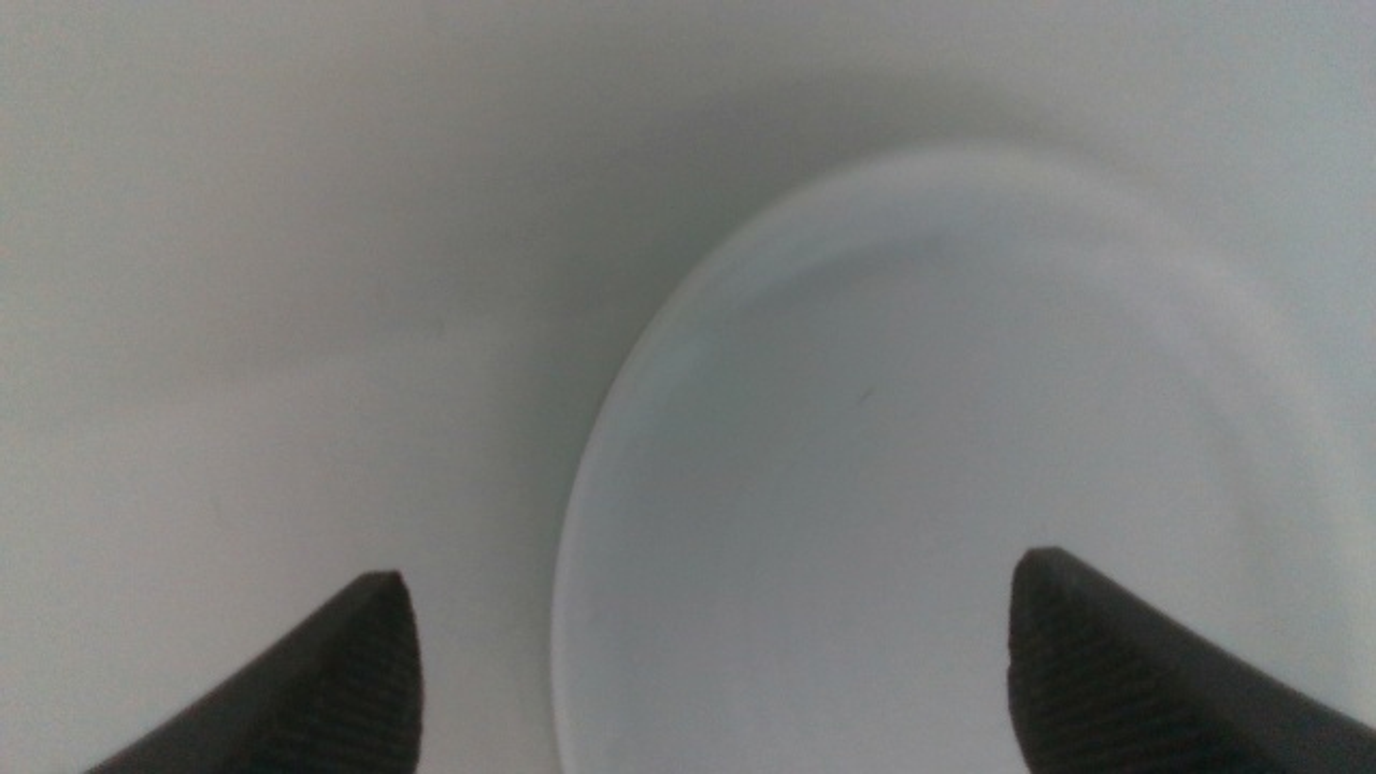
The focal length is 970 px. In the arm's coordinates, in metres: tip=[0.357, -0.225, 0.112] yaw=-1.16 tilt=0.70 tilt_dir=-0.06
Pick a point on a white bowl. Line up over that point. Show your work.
White bowl: pixel (947, 474)
Going straight down, the gripper lands at: (577, 643)
Offset right in the picture: about 0.086 m
Offset up in the picture: about 0.035 m
Picture right, in the arm's axes = (cos(yaw), sin(yaw)) = (cos(-1.16), sin(-1.16)) = (0.399, -0.917)
Picture up, in the arm's axes = (-sin(yaw), cos(yaw)) = (0.917, 0.399)
Move = offset right * picture right + offset up * picture up = 0.086 * (0.399, -0.917) + 0.035 * (0.917, 0.399) = (0.066, -0.065) m
Goal = tip + move = (0.357, -0.225) + (0.066, -0.065) = (0.423, -0.290) m
Distance to move = sqrt(0.066^2 + (-0.065)^2) = 0.093 m
Lined up before the move (within 0.02 m)? 0.093 >= 0.02, so no
